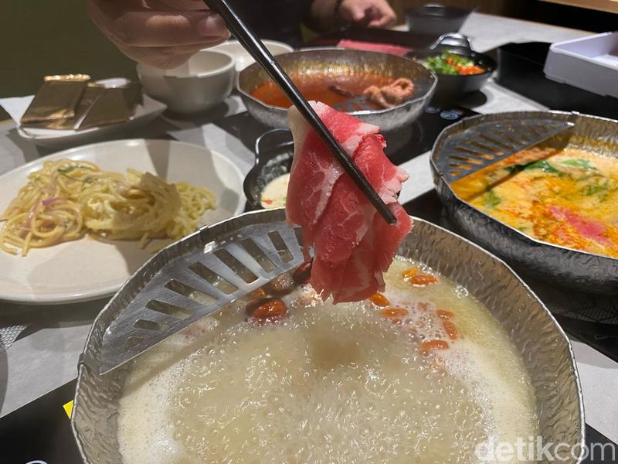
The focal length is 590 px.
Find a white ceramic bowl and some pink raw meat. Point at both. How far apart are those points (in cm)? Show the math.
White ceramic bowl: pixel (191, 81), depth: about 59.7 cm
Pink raw meat: pixel (344, 209), depth: about 33.1 cm
Difference in the image plane: about 19.8 cm
Depth difference = 59.7 - 33.1 = 26.6 cm
Straight-line distance = sqrt(difference in the image plane^2 + depth difference^2) = sqrt(19.8^2 + 26.6^2) = 33.2 cm
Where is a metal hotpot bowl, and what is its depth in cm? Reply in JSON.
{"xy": [342, 66], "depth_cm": 68.4}
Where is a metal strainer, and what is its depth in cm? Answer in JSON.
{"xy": [196, 287], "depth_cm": 37.6}
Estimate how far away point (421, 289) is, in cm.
39.4
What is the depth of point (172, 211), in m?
0.465
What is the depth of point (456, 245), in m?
0.389
